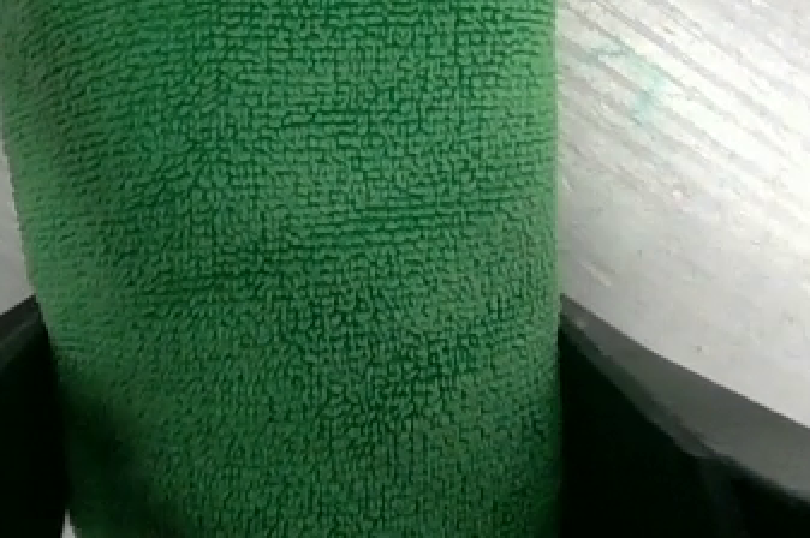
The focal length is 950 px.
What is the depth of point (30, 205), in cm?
11.5
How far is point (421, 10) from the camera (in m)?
0.103
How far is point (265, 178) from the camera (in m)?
0.101
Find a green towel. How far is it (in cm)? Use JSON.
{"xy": [275, 78], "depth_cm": 10.1}
